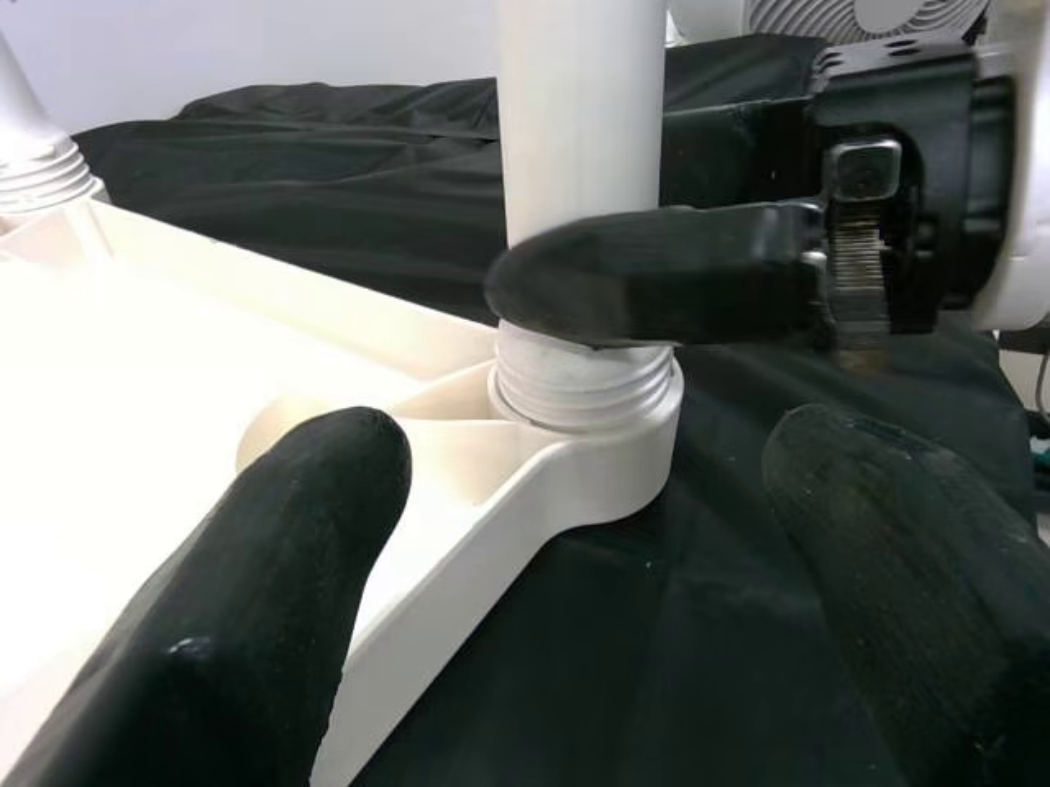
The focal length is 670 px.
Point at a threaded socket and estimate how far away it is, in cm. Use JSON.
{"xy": [581, 384], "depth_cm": 16.4}
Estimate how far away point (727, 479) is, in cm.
20.8
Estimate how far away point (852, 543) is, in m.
0.075
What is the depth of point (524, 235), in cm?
15.1
